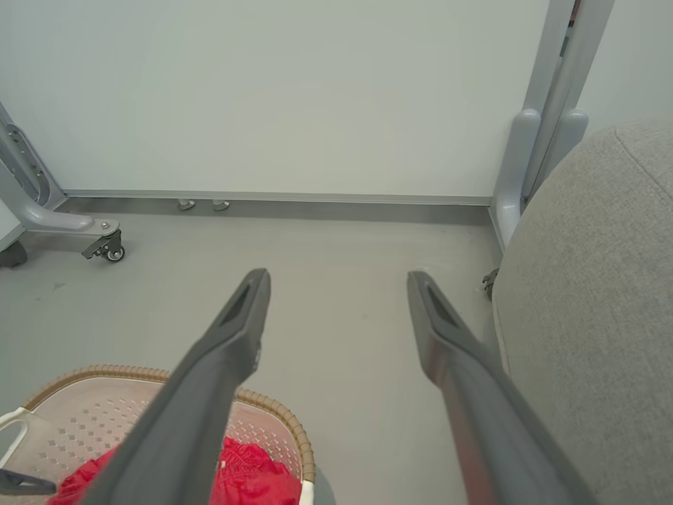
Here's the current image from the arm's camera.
(1) distance from camera to the grey post located at column 543, row 140? Use a full sentence.
Solution: The distance from the camera to the grey post located at column 543, row 140 is 52.8 centimeters.
(2) How far does the basket located at column 270, row 406 lie from the point of view of this shot? Use a full sentence.
Solution: The scene depth at the basket located at column 270, row 406 is 29.2 centimeters.
(3) Depth of the seat located at column 648, row 280 from the viewer? Use a full sentence.
Solution: The camera sees the seat located at column 648, row 280 at a depth of 18.6 centimeters.
(4) Point column 449, row 353 is how far from the camera? Use a full sentence.
Solution: The camera sees point column 449, row 353 at a depth of 8.1 centimeters.
